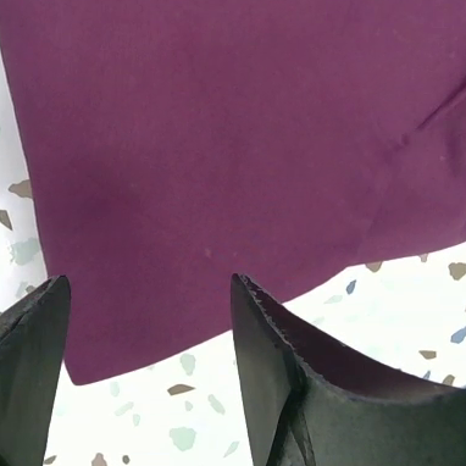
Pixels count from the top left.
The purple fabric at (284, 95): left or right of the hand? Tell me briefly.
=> The purple fabric? right.
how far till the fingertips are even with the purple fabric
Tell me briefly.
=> The purple fabric: 11.9 cm.
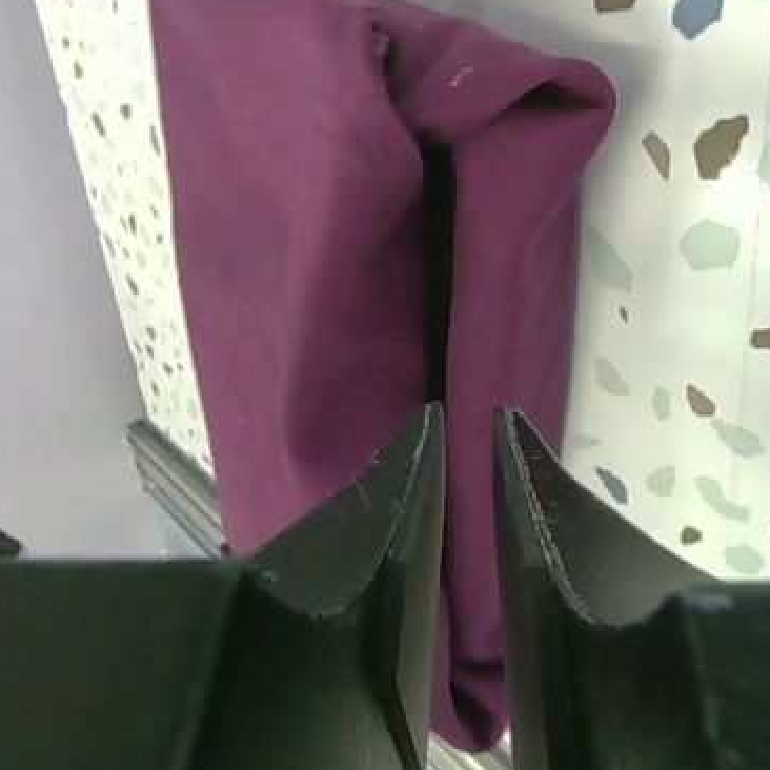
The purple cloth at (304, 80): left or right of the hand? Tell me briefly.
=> The purple cloth? left.
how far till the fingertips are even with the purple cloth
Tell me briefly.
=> The purple cloth: 9.8 cm.
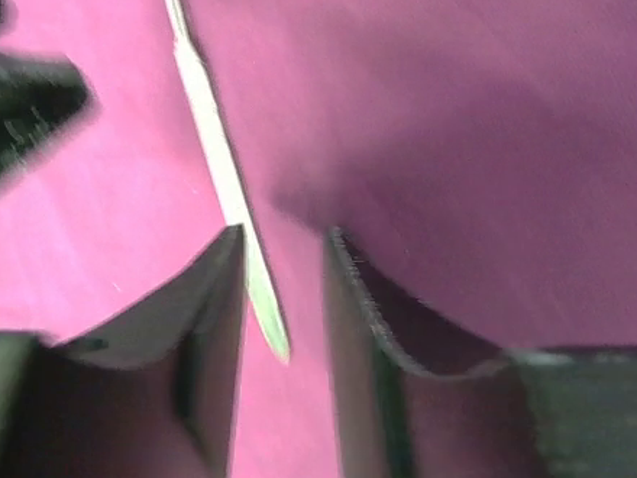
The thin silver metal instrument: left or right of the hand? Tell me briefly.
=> The thin silver metal instrument? left.
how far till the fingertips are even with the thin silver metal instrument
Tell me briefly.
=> The thin silver metal instrument: 2.5 cm.
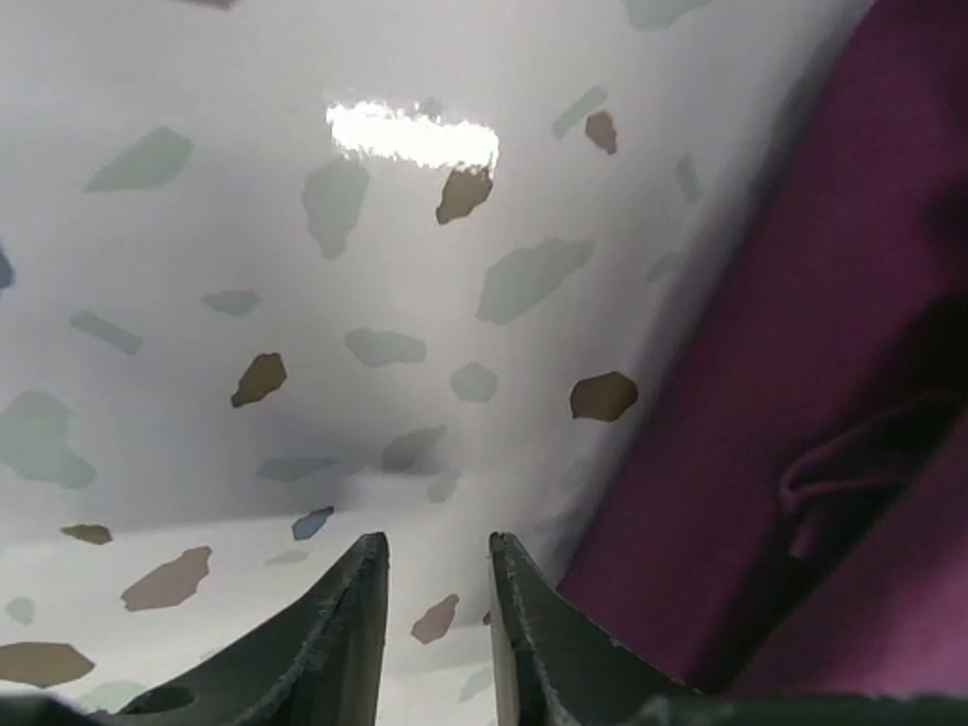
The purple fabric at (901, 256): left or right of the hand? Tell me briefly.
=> The purple fabric at (901, 256)? right.
